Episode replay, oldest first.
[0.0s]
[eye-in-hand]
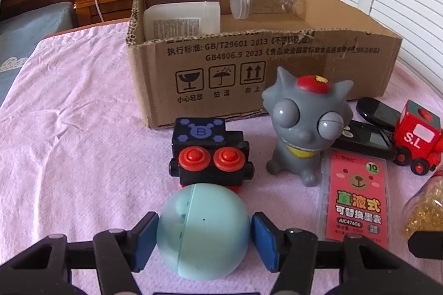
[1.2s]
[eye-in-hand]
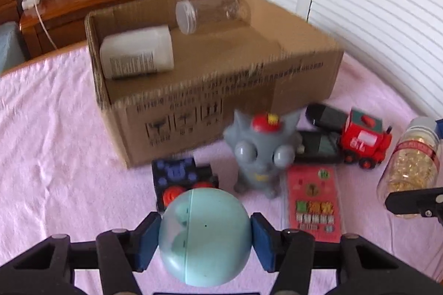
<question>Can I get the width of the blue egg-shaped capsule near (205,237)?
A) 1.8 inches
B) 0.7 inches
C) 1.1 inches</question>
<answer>A</answer>
